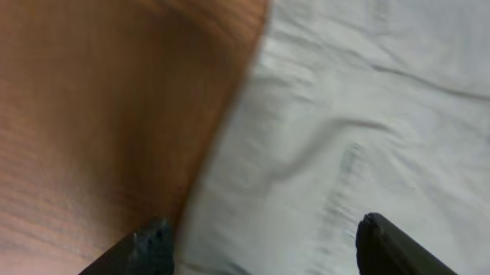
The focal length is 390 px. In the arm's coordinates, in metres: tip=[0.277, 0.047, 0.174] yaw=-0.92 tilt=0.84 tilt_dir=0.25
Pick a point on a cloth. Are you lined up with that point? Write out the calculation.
Cloth: pixel (441, 45)
Going straight down, the gripper lands at: (153, 222)
Offset right in the image ≈ 0.281 m
Offset up in the image ≈ 0.179 m
Image right, in the arm's axes = (cos(yaw), sin(yaw)) = (cos(-0.92), sin(-0.92)) = (0.606, -0.796)
Image up, in the arm's axes = (-sin(yaw), cos(yaw)) = (0.796, 0.606)
Move = offset right × image right + offset up × image up = 0.281 × (0.606, -0.796) + 0.179 × (0.796, 0.606) = (0.313, -0.115) m
Target = tip + move = (0.277, 0.047) + (0.313, -0.115) = (0.590, -0.068) m
Length of the move = √(0.313² + (-0.115)²) = 0.333 m
Lined up (within 0.02 m)? 0.333 ≥ 0.02, so no
